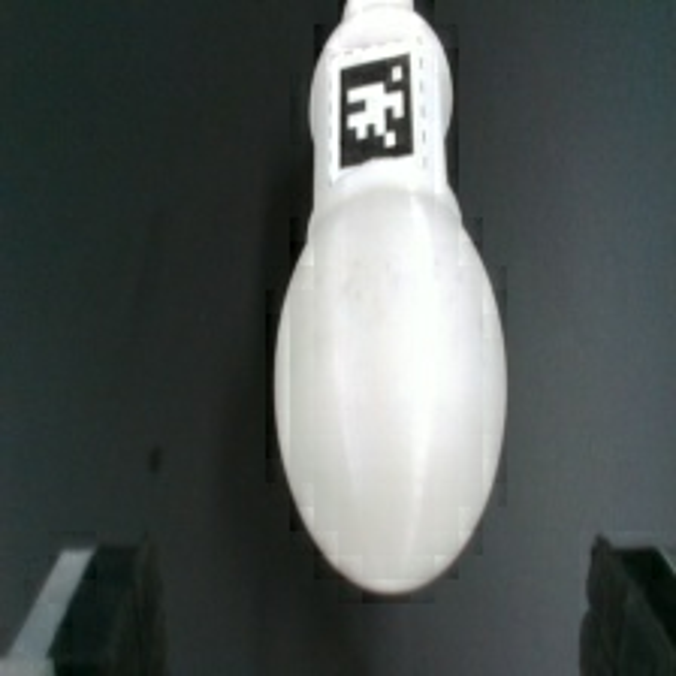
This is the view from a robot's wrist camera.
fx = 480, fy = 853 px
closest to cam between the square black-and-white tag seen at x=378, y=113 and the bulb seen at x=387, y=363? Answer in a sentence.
For the square black-and-white tag seen at x=378, y=113 versus the bulb seen at x=387, y=363, closer to the camera is the bulb.
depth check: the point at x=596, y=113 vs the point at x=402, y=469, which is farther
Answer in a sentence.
Between the point at x=596, y=113 and the point at x=402, y=469, the object deeper in the scene is the point at x=596, y=113.
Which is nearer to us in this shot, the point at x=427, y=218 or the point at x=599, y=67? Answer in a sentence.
Comparing how far the point at x=427, y=218 and the point at x=599, y=67 are from the camera, the nearer is the point at x=427, y=218.
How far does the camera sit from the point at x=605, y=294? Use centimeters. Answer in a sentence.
The camera sees the point at x=605, y=294 at a depth of 16.8 centimetres.
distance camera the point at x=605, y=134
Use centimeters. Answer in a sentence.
Seen from the camera, the point at x=605, y=134 lies at a depth of 17.9 centimetres.
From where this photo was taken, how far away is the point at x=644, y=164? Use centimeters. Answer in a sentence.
The distance from the camera to the point at x=644, y=164 is 17.8 centimetres.
